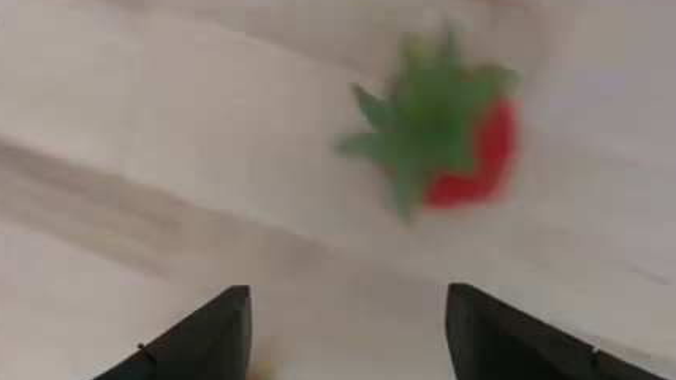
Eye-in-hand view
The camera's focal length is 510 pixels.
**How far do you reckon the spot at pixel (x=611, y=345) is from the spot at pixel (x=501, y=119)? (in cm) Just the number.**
7

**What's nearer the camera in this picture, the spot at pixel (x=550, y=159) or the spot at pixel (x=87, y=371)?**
spot at pixel (x=550, y=159)

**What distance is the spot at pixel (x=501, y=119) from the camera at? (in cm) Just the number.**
13

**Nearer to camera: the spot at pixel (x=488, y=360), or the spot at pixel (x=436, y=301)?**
spot at pixel (x=488, y=360)

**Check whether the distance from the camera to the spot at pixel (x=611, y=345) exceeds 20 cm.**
No.

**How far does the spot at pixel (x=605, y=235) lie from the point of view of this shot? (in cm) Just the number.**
14

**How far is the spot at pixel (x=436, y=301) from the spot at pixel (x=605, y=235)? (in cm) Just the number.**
5

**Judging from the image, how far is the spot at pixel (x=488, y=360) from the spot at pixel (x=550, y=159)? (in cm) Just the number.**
7

